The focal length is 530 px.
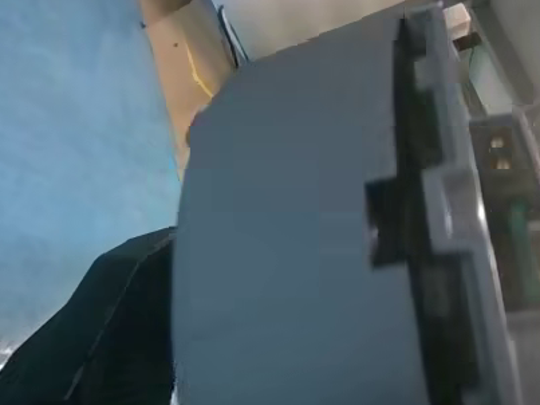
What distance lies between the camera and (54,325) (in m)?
0.072

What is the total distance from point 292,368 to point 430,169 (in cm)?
2.8

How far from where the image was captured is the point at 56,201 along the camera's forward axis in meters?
0.223

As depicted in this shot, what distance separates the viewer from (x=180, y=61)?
49.9cm

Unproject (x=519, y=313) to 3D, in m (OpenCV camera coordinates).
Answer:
(0.031, 0.014, 0.062)

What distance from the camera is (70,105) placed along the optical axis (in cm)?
26.6

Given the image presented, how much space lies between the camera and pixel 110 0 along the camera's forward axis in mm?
381

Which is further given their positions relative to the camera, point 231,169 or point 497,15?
point 497,15

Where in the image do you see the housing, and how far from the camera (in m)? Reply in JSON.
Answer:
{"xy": [292, 313], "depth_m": 0.059}

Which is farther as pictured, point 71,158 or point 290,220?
point 71,158

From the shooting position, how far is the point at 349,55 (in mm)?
72

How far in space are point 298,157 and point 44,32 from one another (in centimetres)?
24.8

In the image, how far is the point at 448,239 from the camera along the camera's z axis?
5.9 centimetres

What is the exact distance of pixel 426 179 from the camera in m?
0.061

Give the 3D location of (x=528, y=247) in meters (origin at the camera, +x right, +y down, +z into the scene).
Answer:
(0.033, 0.006, 0.064)

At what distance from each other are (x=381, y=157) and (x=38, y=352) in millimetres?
49
